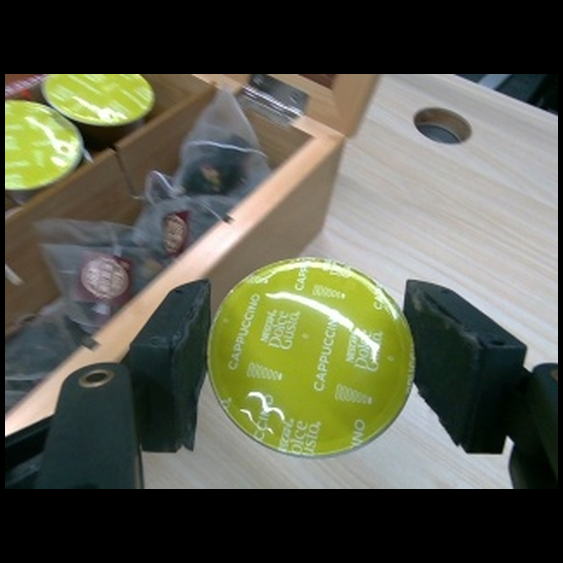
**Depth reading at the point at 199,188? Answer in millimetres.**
186 millimeters

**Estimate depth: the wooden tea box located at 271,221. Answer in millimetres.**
170 millimeters

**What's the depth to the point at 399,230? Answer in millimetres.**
258 millimeters

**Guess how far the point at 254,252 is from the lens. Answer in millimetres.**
173 millimeters

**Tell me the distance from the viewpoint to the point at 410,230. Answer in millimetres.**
259 millimeters

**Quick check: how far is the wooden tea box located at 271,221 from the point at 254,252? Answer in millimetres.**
16 millimeters

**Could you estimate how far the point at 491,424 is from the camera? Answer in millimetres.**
71 millimeters

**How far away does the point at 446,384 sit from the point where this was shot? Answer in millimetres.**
78 millimeters

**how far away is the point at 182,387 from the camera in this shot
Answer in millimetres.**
70 millimeters

